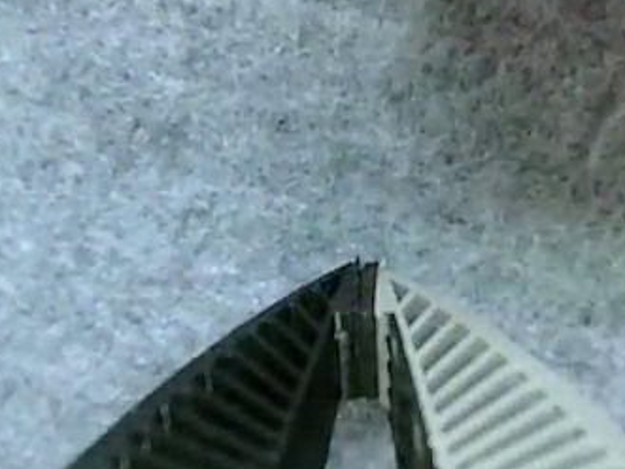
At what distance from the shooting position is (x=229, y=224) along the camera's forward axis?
0.117 meters

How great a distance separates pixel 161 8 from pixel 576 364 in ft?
0.240

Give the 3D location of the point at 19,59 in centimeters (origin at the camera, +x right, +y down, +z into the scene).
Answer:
(-3.8, -2.3, 11.4)

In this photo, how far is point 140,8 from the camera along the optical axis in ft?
0.364

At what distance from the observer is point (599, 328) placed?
0.115 meters

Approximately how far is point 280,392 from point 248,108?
0.037 metres

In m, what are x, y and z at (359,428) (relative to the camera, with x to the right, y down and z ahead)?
(0.007, 0.027, 0.121)

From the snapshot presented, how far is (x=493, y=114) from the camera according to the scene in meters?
0.110

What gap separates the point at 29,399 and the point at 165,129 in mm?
42

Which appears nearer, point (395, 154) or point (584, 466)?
point (584, 466)

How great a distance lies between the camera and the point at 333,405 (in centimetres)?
11.3

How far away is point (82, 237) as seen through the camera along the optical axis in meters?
0.119

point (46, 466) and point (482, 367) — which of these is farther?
point (46, 466)

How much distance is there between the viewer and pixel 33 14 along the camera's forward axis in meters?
0.113

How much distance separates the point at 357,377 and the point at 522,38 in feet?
0.162

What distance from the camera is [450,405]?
95mm

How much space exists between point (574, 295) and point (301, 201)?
39mm

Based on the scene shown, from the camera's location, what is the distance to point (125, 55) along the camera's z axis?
11.3 cm

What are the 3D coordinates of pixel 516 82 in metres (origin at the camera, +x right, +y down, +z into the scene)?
(0.027, -0.020, 0.108)
